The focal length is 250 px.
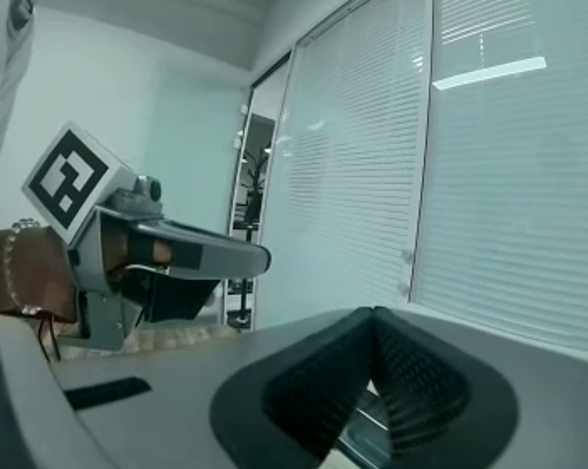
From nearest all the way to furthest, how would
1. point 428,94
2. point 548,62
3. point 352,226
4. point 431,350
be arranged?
1. point 431,350
2. point 548,62
3. point 428,94
4. point 352,226

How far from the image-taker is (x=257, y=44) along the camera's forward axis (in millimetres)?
2189

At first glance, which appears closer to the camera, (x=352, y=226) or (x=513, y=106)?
(x=513, y=106)

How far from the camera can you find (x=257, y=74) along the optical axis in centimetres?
199.4

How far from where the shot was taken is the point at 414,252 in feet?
2.090

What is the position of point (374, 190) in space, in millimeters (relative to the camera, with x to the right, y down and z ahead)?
(260, -144, 792)

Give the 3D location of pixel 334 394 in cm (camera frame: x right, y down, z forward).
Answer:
(1.2, 6.0, 8.9)

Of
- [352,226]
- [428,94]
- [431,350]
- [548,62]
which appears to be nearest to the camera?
[431,350]

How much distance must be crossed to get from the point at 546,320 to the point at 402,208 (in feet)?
1.543

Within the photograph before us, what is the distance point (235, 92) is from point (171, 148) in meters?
0.765

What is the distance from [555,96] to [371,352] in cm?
62.8

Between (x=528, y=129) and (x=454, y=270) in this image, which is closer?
(x=528, y=129)

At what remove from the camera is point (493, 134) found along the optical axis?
1.417ft

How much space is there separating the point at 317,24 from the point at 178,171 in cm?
157.9

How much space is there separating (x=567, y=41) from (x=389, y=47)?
622 mm

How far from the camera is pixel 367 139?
826mm

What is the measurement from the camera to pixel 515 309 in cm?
40.2

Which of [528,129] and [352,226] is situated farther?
[352,226]

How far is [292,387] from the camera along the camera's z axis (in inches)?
2.97

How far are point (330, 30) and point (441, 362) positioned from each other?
1530mm

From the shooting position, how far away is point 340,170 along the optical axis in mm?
955

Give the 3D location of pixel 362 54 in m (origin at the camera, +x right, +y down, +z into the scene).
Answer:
(0.250, -0.750, 0.864)

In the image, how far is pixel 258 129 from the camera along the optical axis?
2.347 meters
